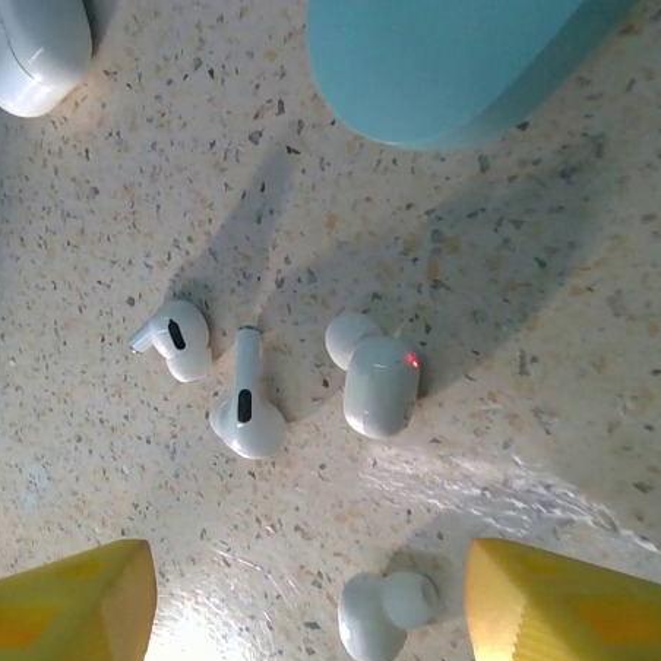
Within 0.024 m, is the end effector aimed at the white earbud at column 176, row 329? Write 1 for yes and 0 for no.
0
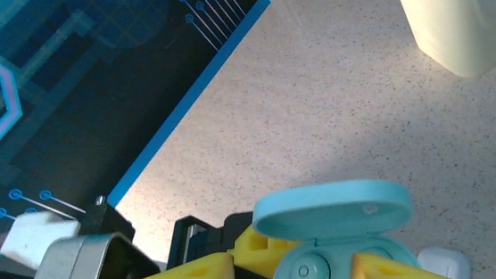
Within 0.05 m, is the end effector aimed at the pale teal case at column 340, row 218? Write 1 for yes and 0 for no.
1
